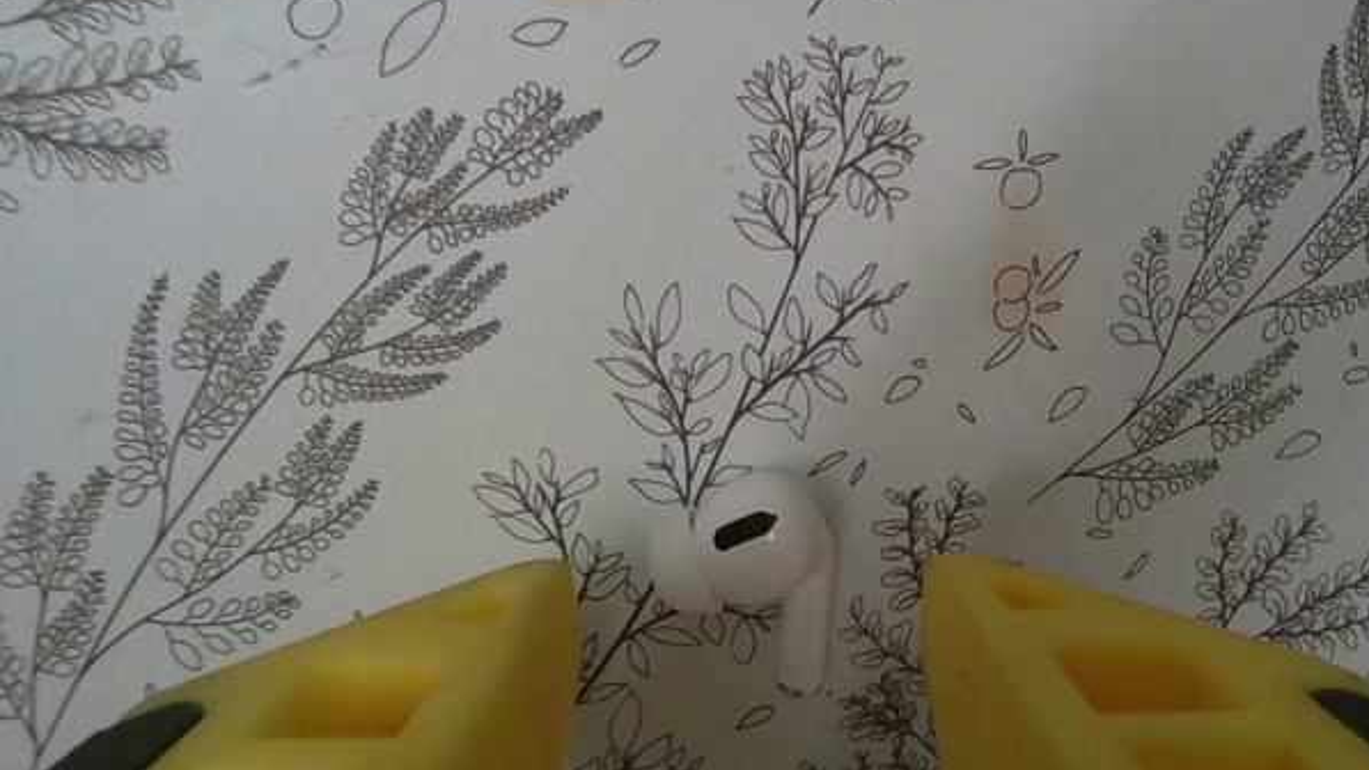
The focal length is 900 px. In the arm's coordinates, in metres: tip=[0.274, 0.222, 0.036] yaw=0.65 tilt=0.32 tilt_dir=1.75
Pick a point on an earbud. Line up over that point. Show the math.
Earbud: at (757, 546)
Where the gripper would land: (734, 547)
Error right in the image ≈ 0.002 m
Error up in the image ≈ 0.001 m
Image right, in the arm's axes = (cos(yaw), sin(yaw)) = (cos(0.65), sin(0.65)) = (0.796, 0.605)
Image up, in the arm's axes = (-sin(yaw), cos(yaw)) = (-0.605, 0.796)
Move = error right × image right + error up × image up = 0.002 × (0.796, 0.605) + 0.001 × (-0.605, 0.796) = (0.001, 0.002) m
New position = tip + move = (0.274, 0.222) + (0.001, 0.002) = (0.275, 0.224) m
Distance to move = √(0.001² + 0.002²) = 0.002 m
Lined up before the move (within 0.02 m)? 0.002 < 0.02, so yes
